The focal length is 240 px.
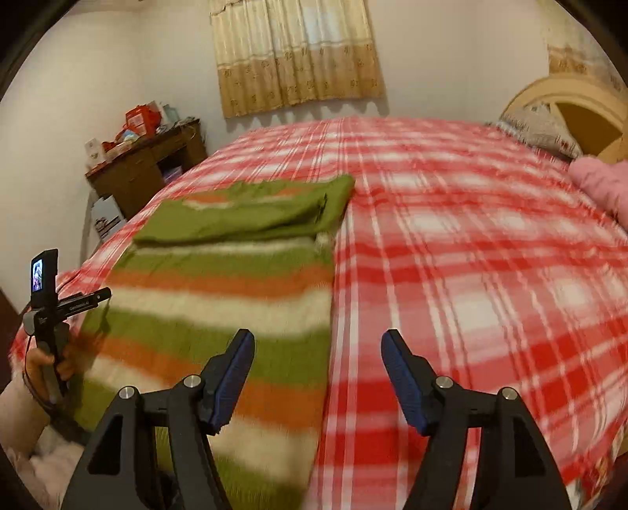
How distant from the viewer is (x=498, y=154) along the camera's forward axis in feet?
1.890

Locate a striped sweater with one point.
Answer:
[220, 314]

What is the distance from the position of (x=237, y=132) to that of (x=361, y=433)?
2575mm

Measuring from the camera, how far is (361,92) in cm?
167.0

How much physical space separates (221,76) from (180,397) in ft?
8.424

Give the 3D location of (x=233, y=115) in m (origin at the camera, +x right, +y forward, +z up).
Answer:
(-0.800, 1.889, 1.493)

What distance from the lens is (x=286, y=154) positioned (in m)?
0.693

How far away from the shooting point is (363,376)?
176mm

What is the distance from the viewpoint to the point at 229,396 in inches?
2.91

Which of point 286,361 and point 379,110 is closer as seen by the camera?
point 286,361

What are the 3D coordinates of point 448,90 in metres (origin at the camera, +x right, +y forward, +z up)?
(1.224, 1.509, 1.654)

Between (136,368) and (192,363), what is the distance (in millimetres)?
87

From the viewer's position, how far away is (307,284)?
25.7cm

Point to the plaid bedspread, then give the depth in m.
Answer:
(471,255), 0.260 m

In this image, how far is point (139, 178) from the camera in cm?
133.4

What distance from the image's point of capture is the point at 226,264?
0.988 feet

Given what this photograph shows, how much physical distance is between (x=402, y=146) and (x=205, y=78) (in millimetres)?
2263

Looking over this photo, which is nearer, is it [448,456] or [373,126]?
[448,456]

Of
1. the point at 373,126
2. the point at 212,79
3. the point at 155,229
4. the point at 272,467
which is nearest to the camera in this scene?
the point at 272,467
